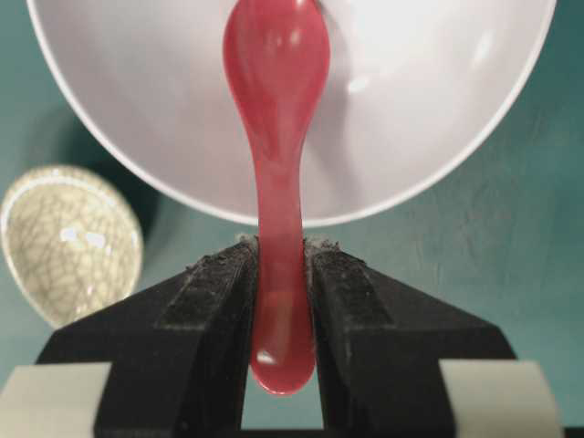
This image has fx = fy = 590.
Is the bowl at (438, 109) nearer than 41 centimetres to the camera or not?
Yes
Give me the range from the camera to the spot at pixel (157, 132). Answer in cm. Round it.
Approximately 20 centimetres
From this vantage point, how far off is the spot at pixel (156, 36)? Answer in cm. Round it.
Approximately 21 centimetres
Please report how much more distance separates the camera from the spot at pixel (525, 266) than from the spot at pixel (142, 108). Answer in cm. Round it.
Approximately 8 centimetres
